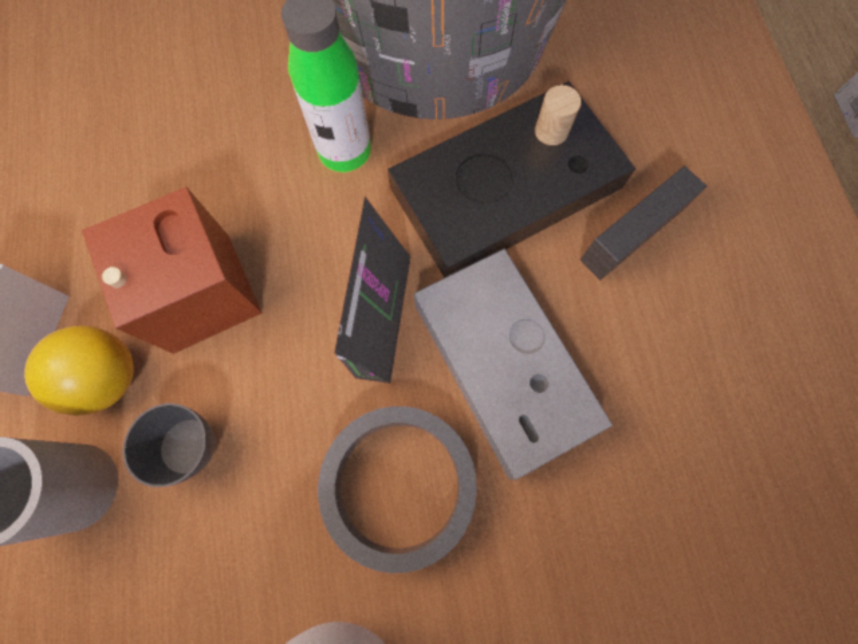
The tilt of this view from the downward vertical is 16°.
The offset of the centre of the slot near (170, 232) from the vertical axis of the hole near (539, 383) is 24.0 cm.
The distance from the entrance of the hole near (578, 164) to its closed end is 0.9 cm.
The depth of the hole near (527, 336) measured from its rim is 0.3 cm.
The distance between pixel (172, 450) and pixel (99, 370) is 6.7 cm.
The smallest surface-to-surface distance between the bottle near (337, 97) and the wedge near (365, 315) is 7.2 cm.
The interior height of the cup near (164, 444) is 3.0 cm.
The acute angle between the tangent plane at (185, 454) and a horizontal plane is 0°.
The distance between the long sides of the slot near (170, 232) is 1.6 cm.
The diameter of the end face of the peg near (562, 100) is 2.4 cm.
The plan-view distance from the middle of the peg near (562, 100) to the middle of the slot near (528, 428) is 21.7 cm.
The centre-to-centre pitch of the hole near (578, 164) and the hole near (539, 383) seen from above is 16.3 cm.
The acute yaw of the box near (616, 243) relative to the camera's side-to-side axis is 40°.
